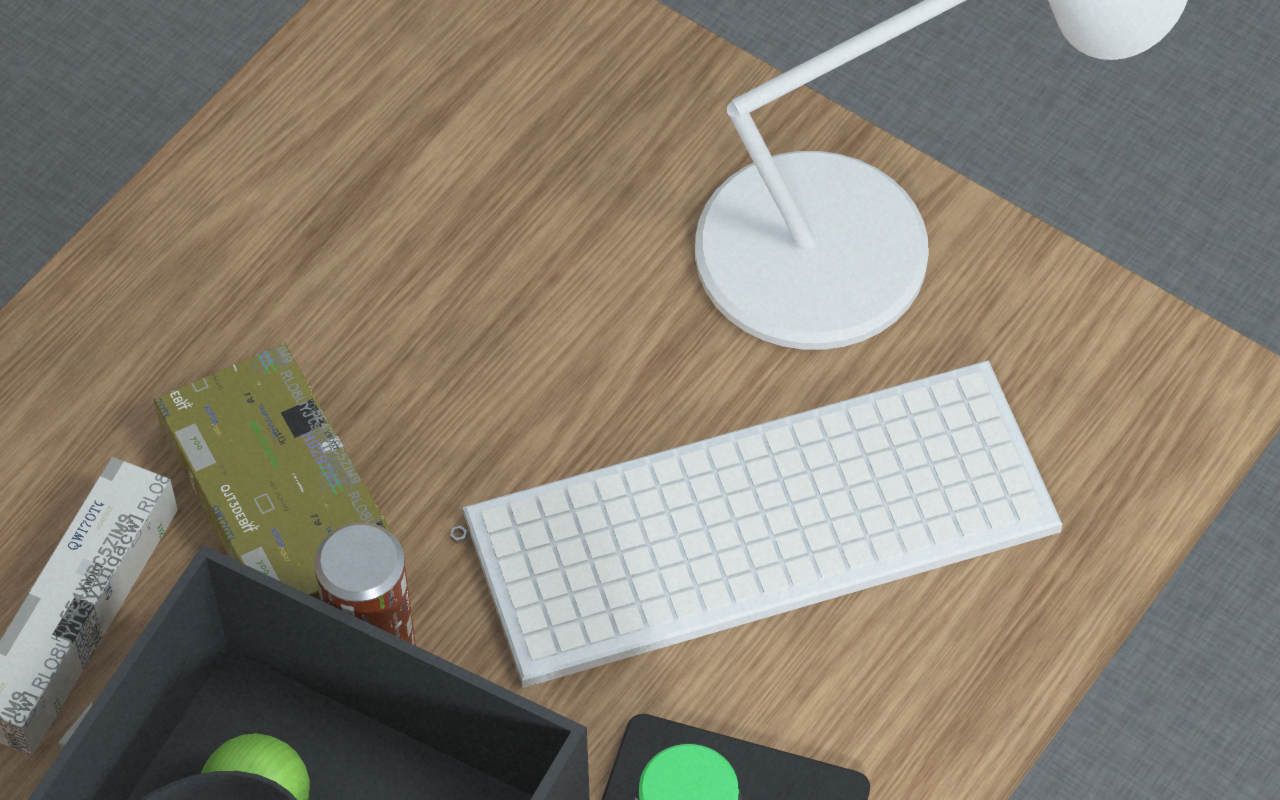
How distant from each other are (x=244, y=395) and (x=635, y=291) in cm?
27.4

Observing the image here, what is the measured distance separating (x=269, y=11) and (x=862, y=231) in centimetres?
141.4

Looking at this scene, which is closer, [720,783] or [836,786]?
[720,783]

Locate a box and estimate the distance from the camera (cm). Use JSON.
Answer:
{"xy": [78, 597], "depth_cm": 204.9}

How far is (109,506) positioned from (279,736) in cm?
18.4

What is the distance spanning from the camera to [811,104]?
229.8 centimetres

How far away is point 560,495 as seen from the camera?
2.11m

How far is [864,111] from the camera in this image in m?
3.42

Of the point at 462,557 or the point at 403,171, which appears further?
the point at 403,171

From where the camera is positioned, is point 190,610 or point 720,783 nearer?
point 720,783

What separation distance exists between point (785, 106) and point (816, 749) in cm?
49.1

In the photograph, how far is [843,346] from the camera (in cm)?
218.6

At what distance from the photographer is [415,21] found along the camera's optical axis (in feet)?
7.67

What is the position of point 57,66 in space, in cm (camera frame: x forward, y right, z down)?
(345.6, -60.6, -34.7)

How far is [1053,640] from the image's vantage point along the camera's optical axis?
2.08 meters

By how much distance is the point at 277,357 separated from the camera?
214.7 cm

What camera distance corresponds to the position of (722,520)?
2.10 metres

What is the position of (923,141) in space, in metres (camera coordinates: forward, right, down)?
(3.400, 0.290, -0.265)
